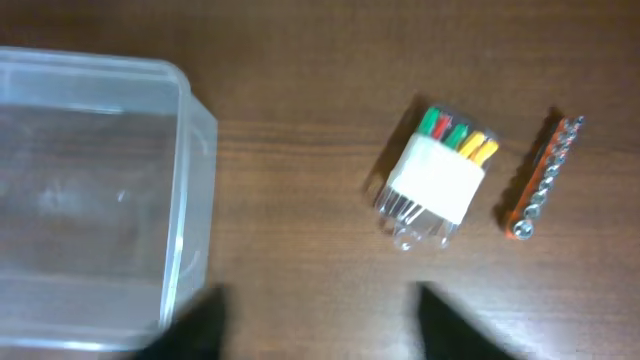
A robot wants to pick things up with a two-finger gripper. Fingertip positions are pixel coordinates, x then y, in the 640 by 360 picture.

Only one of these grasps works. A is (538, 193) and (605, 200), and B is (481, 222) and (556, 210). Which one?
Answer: B

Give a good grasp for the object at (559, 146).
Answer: [[521, 162], [558, 183]]

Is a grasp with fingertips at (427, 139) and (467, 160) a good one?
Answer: No

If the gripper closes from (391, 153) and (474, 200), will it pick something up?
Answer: Yes

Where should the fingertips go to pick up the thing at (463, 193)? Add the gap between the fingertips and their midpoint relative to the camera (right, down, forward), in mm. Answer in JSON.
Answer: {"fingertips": [[389, 152], [480, 192]], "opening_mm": 90, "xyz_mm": [107, -6, 295]}

